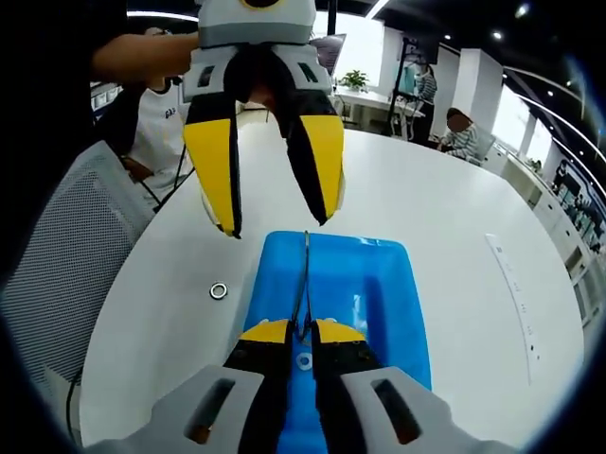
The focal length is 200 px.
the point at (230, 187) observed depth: 0.068 metres
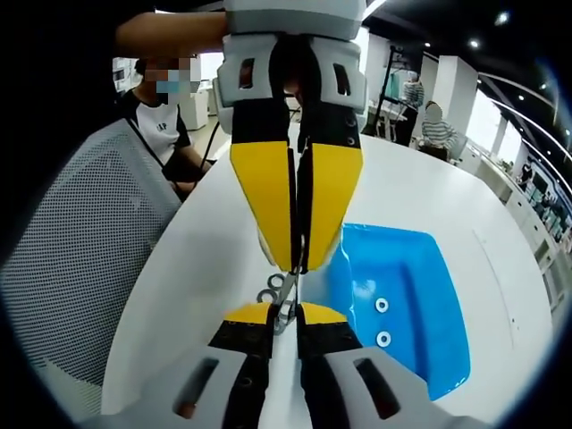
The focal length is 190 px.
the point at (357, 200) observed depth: 0.292 metres
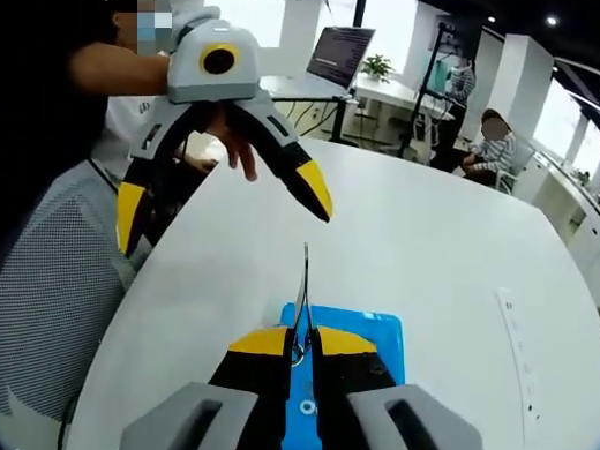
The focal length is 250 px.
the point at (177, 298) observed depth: 0.262 metres
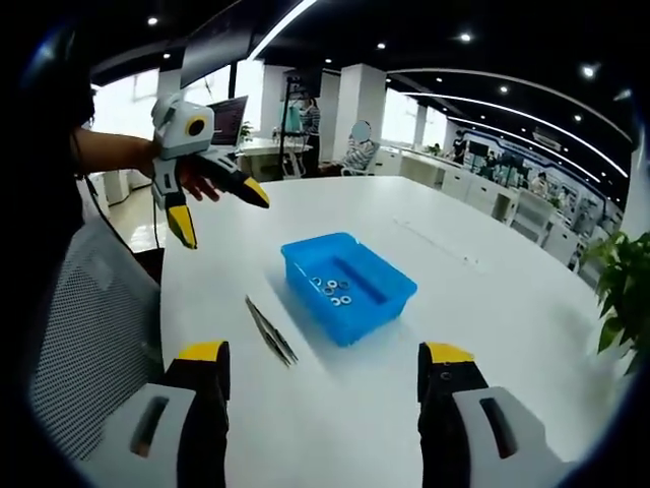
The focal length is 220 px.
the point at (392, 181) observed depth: 1.044 metres
